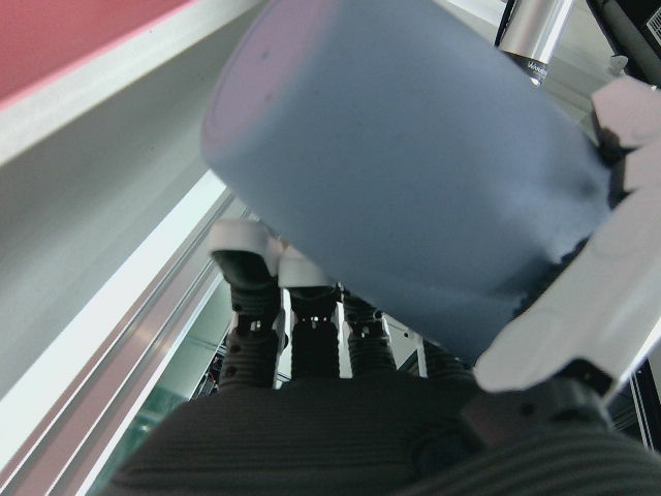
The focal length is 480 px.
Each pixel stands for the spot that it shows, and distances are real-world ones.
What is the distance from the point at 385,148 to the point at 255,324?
0.10 metres

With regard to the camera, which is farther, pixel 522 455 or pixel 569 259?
pixel 569 259

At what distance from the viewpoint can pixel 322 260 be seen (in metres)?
0.11

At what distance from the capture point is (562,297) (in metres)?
0.08

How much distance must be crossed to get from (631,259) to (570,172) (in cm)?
2.9

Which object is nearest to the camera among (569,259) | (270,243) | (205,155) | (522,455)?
(522,455)

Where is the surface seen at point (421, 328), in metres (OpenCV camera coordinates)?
(0.022, 0.018, 0.115)

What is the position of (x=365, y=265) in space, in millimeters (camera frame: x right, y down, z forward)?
(7, 3, 103)

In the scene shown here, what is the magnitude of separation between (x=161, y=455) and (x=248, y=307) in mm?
77

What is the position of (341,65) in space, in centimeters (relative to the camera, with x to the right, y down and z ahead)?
(0.2, -3.3, 8.6)

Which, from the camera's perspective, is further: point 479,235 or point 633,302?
point 479,235

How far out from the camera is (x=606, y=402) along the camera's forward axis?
74mm

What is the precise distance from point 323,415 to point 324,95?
0.06 metres

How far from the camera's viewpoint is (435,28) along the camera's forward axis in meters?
0.09

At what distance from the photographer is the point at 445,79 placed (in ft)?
0.29

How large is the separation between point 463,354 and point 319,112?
69mm

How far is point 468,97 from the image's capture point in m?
0.09

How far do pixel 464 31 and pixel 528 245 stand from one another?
45 millimetres

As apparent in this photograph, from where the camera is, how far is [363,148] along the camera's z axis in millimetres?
89

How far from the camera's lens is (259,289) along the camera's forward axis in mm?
154

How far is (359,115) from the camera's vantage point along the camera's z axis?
87 mm

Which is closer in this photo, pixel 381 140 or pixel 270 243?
pixel 381 140

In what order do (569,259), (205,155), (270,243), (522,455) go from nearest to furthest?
(522,455) < (569,259) < (205,155) < (270,243)
